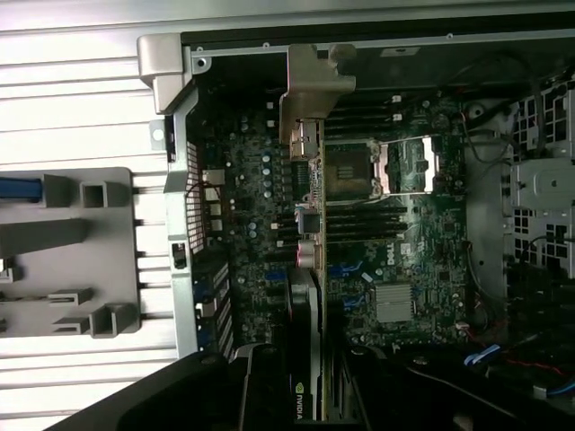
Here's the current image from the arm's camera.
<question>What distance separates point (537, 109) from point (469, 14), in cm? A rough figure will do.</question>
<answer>16</answer>
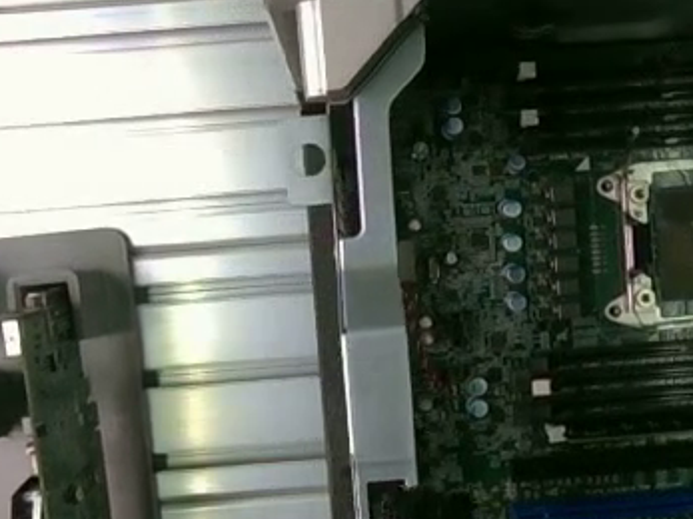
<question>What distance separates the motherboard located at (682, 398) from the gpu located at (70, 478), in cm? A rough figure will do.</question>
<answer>26</answer>
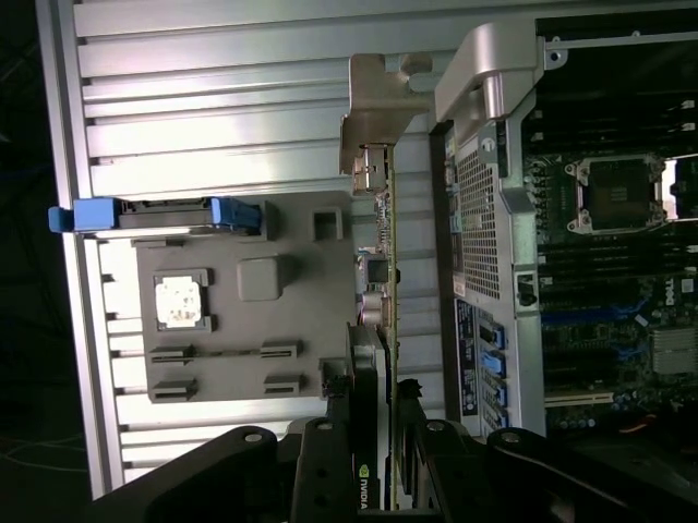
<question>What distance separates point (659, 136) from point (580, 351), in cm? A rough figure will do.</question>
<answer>22</answer>
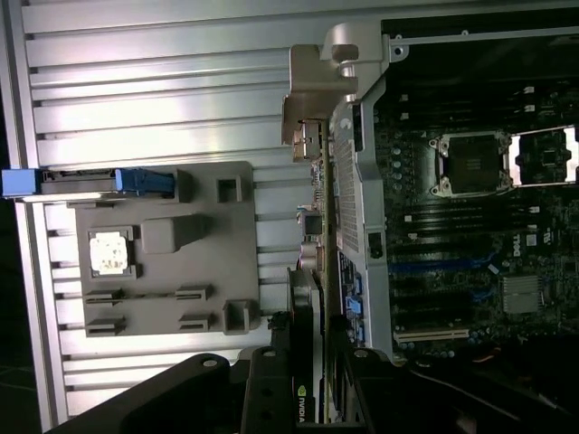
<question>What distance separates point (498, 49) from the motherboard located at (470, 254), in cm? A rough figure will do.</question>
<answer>23</answer>
